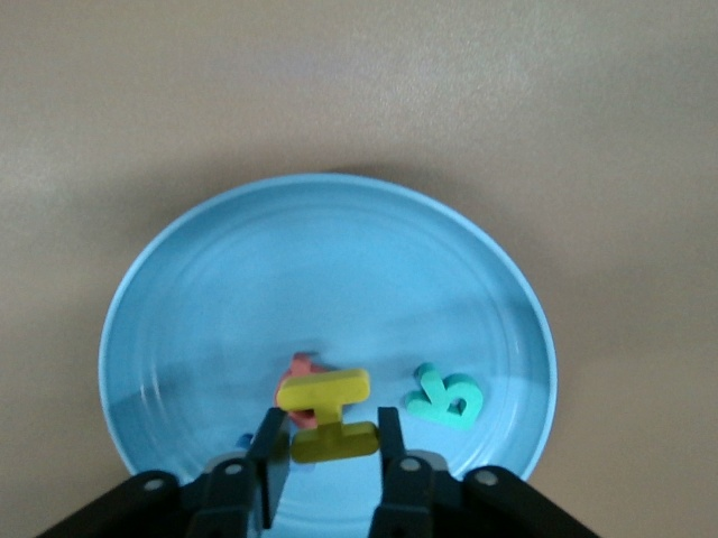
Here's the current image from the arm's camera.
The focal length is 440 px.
(1) In terms of distance to the camera, which is greater: the spot at (683, 22) or the spot at (628, 425)? Answer in JSON.
Solution: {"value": "spot at (628, 425)"}
(2) How far away does the blue plate at pixel (313, 269) sit from the point where this was shot (metres)? Answer in JSON.
Solution: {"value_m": 0.190}
(3) Camera-to-spot at (155, 219) range (metres)? Answer in JSON.
Solution: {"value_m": 0.189}
(4) Guess how far the spot at (413, 203) is from the lens. Measure in metres. Answer in JSON.
Solution: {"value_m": 0.166}
